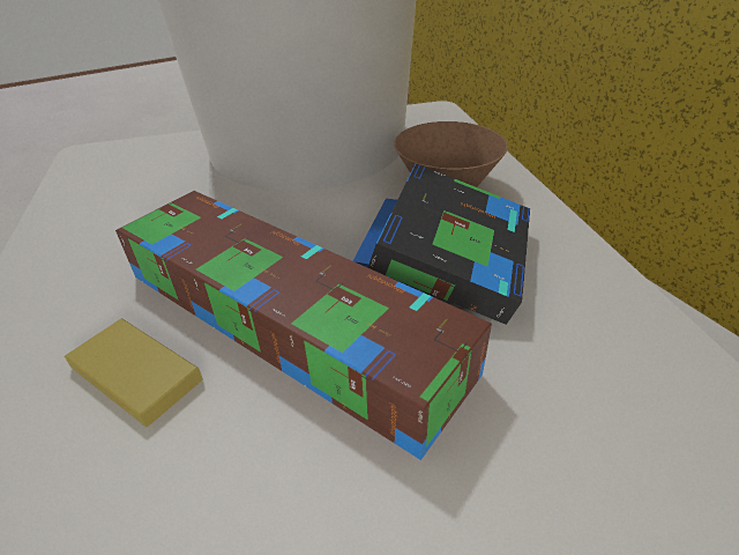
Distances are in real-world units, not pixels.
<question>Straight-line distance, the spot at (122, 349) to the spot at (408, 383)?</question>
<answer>about 17 centimeters</answer>
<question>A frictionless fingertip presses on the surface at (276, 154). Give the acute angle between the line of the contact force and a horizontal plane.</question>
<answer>about 4°</answer>
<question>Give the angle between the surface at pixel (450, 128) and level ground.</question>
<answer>about 60°</answer>
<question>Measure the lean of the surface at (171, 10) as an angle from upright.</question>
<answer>about 4°</answer>
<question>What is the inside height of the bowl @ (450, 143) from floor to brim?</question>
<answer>about 4 centimeters</answer>
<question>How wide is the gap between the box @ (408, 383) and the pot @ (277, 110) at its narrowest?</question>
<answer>about 8 centimeters</answer>
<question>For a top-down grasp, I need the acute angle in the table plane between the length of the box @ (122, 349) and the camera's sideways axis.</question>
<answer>about 35°</answer>
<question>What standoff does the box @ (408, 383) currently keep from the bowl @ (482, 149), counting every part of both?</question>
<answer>about 13 centimeters</answer>
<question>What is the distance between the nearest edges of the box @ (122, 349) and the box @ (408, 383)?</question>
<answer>about 3 centimeters</answer>
